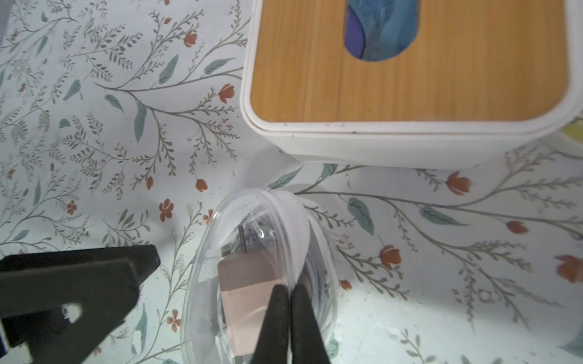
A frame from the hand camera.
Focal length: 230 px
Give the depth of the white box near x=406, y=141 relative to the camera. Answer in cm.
From the lens, the white box near x=406, y=141 is about 8.7 centimetres away.

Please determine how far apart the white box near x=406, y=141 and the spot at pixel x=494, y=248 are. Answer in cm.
In the real scene, the white box near x=406, y=141 and the spot at pixel x=494, y=248 are separated by 8.2 centimetres, point to point.

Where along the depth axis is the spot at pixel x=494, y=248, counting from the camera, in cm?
The camera sees the spot at pixel x=494, y=248 at a depth of 11.8 centimetres.

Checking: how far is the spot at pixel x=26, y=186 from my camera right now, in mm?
The depth of the spot at pixel x=26, y=186 is 265 millimetres.

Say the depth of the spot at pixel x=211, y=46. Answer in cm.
The camera sees the spot at pixel x=211, y=46 at a depth of 20.0 centimetres.

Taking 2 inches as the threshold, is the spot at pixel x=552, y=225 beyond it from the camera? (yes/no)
Yes

